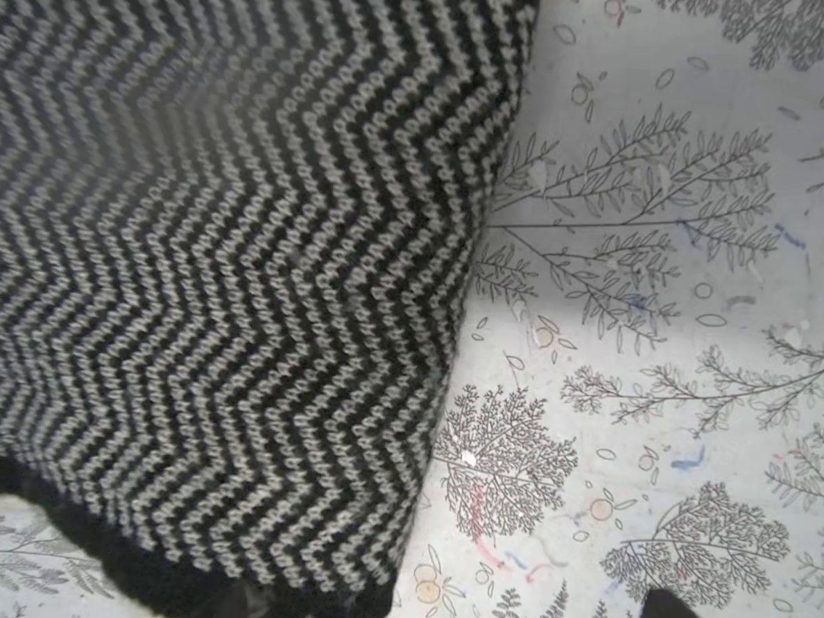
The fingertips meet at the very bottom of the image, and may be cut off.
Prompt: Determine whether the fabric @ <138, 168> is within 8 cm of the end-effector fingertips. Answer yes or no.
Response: No.

